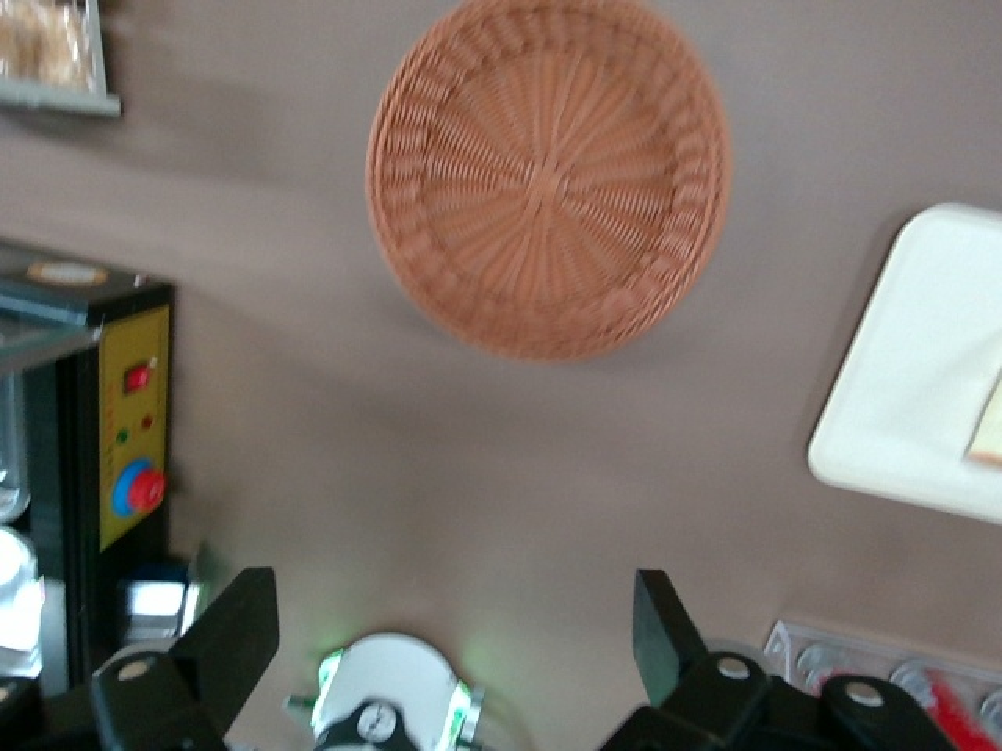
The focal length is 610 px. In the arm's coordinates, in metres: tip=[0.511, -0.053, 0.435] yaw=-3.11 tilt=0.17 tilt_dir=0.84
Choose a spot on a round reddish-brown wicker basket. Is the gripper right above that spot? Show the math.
Round reddish-brown wicker basket: pixel (548, 180)
Going straight down, the gripper lands at: (541, 312)
Error right in the image ≈ 0.007 m
Error up in the image ≈ 0.116 m
Image right, in the arm's axes = (cos(yaw), sin(yaw)) = (cos(-3.11), sin(-3.11)) = (-1.000, -0.032)
Image up, in the arm's axes = (-sin(yaw), cos(yaw)) = (0.032, -1.000)
Move = error right · image right + error up · image up = 0.007 · (-1.000, -0.032) + 0.116 · (0.032, -1.000) = (-0.003, -0.116) m
Goal = tip + move = (0.511, -0.053) + (-0.003, -0.116) = (0.508, -0.169) m
Distance to move = √((-0.003)² + (-0.116)²) = 0.116 m
Lined up (within 0.02 m)? 0.116 ≥ 0.02, so no
